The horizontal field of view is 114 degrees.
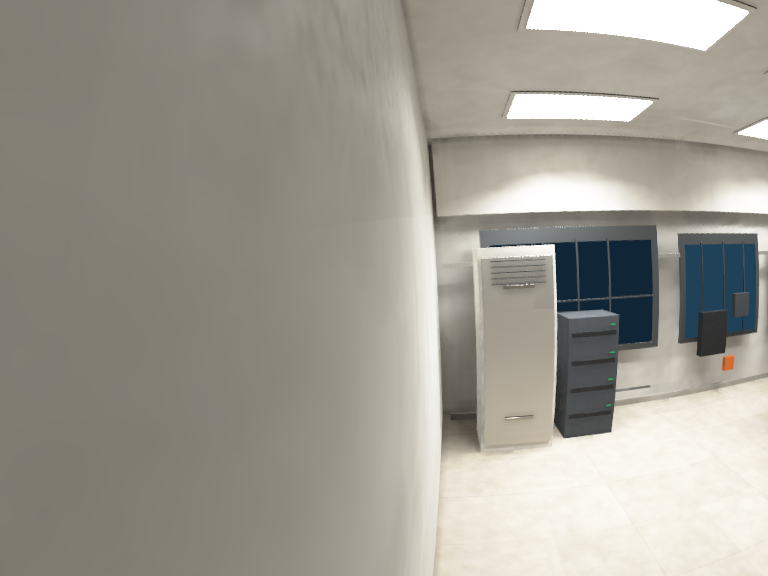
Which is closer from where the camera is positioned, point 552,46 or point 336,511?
point 336,511

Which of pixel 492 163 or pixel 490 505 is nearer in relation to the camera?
pixel 490 505

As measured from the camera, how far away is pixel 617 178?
3.796m

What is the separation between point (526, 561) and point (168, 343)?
2587 mm

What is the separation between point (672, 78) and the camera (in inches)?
85.64

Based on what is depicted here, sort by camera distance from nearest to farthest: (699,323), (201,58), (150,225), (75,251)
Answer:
(75,251) → (150,225) → (201,58) → (699,323)

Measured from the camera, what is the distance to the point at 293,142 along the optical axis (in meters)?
0.252

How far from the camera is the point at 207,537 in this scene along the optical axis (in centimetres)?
12.5

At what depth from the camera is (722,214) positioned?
147.56 inches

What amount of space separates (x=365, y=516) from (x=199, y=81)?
1.438ft

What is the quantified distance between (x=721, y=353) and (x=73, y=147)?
18.480ft

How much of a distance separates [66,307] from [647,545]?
2.893m

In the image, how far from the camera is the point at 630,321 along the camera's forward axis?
12.645 ft

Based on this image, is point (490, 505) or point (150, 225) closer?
point (150, 225)

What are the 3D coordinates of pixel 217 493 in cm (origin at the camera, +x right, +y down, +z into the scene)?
(-7.1, 8.8, 13.9)

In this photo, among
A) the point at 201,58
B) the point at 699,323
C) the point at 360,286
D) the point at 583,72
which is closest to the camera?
the point at 201,58

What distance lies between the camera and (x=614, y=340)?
3.322 m

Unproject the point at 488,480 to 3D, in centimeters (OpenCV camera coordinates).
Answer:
(88.3, 162.6, 291.3)

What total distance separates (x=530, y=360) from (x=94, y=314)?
11.717 ft

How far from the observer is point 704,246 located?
362.1cm

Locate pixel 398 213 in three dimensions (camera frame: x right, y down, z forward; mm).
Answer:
(33, -170, 870)

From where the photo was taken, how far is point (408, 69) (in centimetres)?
173.3

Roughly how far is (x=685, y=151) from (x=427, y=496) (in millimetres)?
4914
